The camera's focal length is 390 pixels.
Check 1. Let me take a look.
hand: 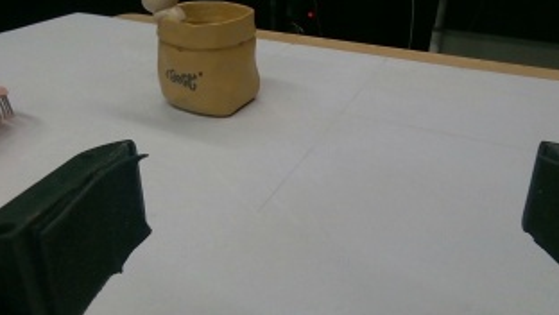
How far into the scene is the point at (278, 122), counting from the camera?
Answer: 0.311m.
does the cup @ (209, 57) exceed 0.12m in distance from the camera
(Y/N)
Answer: Y.
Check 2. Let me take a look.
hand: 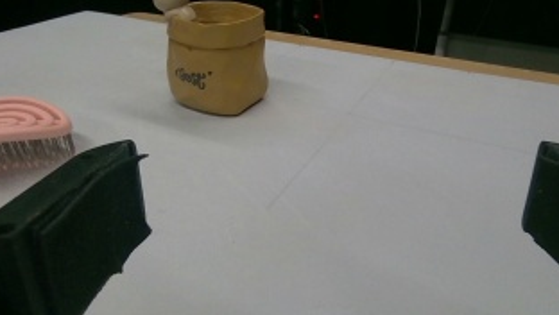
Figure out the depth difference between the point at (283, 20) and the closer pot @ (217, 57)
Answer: 1.649m.
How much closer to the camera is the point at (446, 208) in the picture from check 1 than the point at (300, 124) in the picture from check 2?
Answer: 0.092m.
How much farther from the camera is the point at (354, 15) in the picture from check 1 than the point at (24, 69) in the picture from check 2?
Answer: 1.365m.
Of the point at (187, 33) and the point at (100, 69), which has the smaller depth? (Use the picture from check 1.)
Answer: The point at (187, 33).
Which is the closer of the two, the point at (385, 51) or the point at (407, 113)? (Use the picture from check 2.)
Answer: The point at (407, 113).
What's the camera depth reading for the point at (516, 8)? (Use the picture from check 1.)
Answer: 1.433m.
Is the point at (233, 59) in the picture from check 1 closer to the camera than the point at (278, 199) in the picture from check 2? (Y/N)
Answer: N.
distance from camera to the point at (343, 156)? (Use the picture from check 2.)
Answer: 0.269m.
